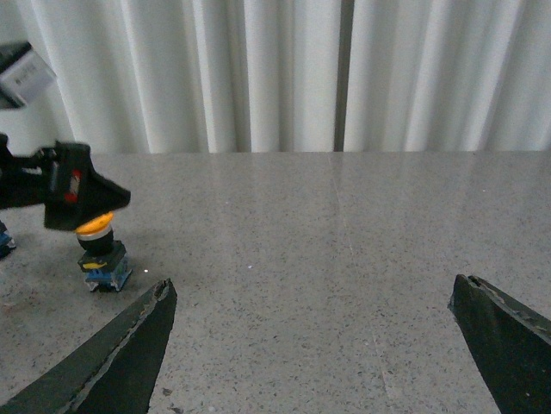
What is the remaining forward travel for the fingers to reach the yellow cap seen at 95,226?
Around 17.3 cm
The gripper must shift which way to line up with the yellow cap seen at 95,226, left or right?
Left
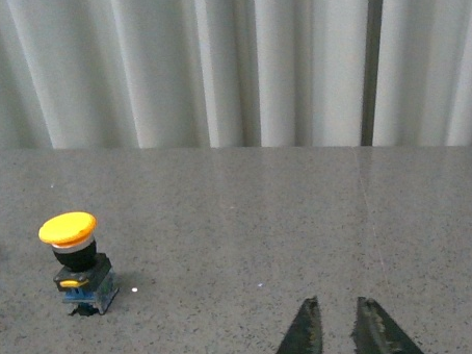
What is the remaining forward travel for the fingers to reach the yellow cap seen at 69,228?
Around 17.9 cm
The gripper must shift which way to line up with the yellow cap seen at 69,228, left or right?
Left
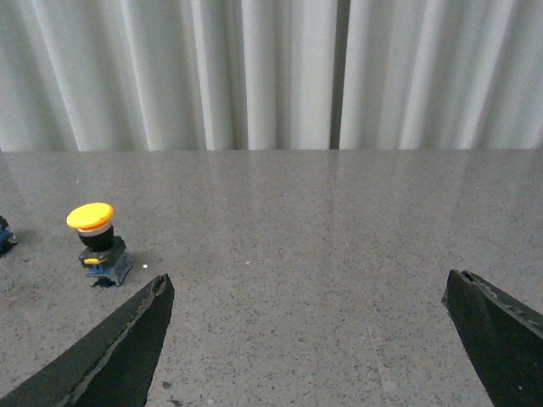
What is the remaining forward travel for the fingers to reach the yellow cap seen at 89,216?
Around 17.9 cm
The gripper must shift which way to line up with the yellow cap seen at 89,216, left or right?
Left
